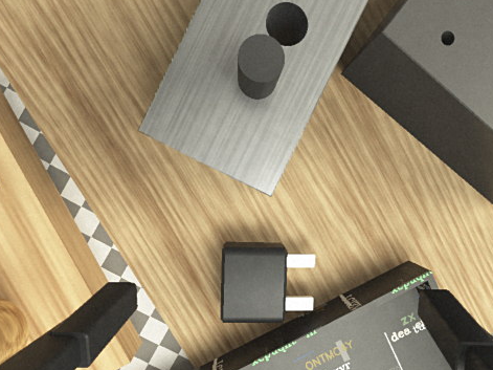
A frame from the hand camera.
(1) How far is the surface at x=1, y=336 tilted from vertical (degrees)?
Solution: 0
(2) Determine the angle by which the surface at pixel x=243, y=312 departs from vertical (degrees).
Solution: 89
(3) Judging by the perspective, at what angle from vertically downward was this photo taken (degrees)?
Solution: 1
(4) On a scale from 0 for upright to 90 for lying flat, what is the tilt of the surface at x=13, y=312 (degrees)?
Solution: 0
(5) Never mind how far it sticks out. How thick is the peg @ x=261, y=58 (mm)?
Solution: 15
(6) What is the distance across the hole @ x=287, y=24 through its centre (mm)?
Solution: 16
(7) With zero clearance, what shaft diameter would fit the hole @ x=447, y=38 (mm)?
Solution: 5
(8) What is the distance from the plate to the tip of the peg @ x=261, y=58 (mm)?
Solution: 28
